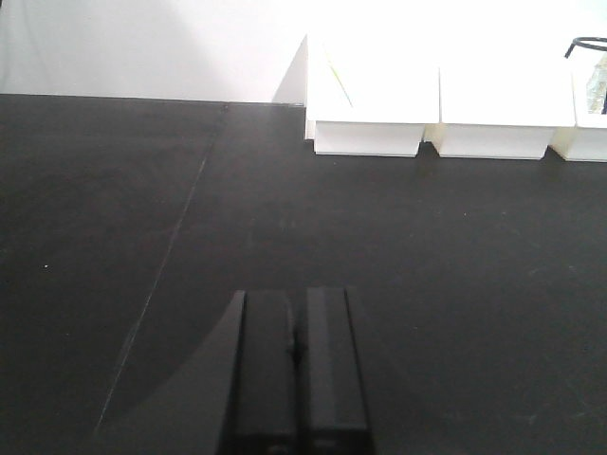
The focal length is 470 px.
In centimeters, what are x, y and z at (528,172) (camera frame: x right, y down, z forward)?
(28.1, -4.2, 56.6)

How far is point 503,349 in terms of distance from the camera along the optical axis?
324 mm

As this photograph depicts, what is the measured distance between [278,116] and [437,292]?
42.2cm

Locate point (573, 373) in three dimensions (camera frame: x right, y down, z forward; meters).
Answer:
(0.182, 0.108, 0.308)

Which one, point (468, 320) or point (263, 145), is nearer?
point (468, 320)

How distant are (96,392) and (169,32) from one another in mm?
584

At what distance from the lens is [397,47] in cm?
72.4

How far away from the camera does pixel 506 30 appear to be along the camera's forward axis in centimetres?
71.9

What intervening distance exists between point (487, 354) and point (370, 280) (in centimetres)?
10.2

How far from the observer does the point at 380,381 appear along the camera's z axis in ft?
0.266

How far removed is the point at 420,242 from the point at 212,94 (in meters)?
0.473

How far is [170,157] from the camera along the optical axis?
22.64 inches

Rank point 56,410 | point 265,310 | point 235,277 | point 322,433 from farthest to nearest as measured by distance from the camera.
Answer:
point 235,277 > point 56,410 > point 265,310 > point 322,433

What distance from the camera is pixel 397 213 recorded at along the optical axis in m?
0.475

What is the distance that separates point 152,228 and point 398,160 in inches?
12.28

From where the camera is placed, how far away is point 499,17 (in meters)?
0.711

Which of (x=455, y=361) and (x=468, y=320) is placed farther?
(x=468, y=320)

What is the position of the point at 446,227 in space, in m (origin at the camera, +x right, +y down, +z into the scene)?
(0.148, 0.019, 0.456)

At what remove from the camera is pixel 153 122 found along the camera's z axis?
2.214 feet

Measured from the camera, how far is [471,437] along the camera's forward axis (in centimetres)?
26.7

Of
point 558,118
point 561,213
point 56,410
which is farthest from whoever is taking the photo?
point 558,118

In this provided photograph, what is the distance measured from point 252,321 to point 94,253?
0.346 metres

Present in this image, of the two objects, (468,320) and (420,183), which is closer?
(468,320)
